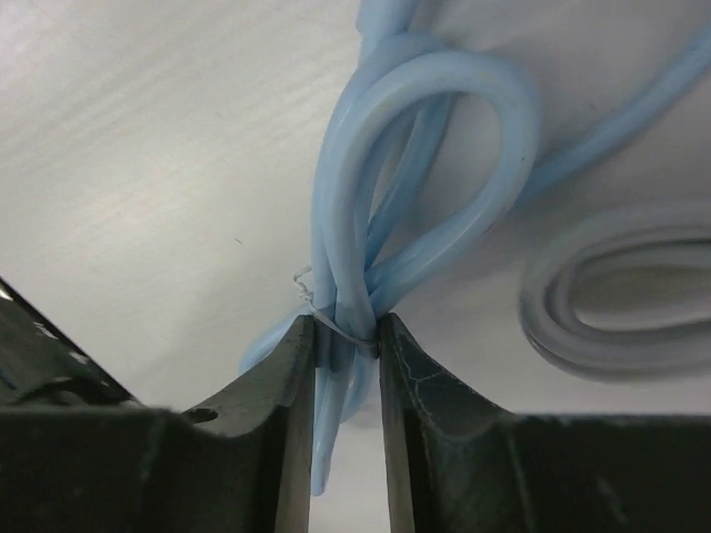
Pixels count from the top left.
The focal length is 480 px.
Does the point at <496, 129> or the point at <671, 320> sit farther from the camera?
point at <671, 320>
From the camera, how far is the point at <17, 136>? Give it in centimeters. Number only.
15.8
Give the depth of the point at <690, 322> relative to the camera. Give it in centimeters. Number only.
13.9
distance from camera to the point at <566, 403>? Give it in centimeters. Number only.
17.8
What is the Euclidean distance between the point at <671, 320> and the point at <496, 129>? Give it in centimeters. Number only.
8.0
